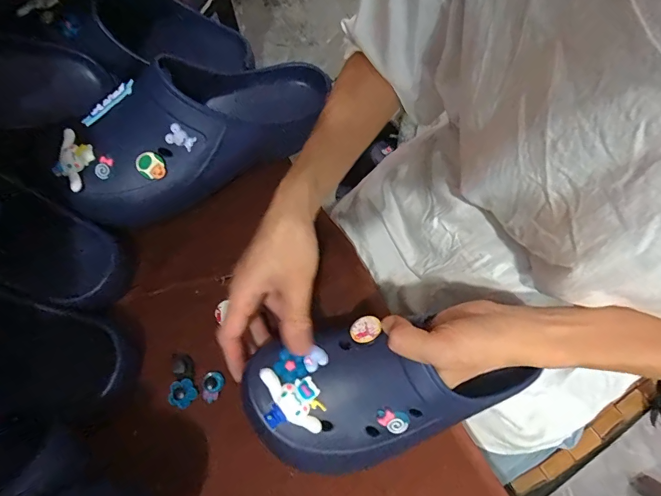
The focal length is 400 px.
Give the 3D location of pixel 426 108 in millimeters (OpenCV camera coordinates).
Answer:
(110, -160, 461)

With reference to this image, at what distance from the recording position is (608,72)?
0.19m

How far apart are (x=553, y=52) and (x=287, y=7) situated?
4.936 ft

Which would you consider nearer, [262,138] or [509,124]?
[509,124]

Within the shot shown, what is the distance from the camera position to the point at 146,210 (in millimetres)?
409

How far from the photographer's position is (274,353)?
31.6 centimetres

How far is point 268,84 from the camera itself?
1.469 ft

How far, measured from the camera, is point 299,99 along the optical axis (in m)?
0.44

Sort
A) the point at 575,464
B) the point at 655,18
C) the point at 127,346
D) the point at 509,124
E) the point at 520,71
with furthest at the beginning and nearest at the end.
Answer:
the point at 575,464
the point at 127,346
the point at 509,124
the point at 520,71
the point at 655,18

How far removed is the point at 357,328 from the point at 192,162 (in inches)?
9.11

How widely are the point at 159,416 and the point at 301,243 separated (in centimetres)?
20.6

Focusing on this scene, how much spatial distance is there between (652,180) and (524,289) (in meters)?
0.20

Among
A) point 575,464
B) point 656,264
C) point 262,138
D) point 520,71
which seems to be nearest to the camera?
point 656,264

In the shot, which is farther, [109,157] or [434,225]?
[434,225]

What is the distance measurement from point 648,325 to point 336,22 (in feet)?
4.84

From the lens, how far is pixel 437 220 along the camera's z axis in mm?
435

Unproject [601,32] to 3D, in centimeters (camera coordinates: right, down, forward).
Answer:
(12.2, -9.7, 18.1)

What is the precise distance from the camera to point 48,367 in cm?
34.8

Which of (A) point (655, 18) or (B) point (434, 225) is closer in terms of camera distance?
(A) point (655, 18)

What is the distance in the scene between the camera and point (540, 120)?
0.23m

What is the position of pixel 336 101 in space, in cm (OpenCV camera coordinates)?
(0.6, -13.8, 37.8)

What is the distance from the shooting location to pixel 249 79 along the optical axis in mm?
444

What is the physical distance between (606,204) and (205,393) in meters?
0.34
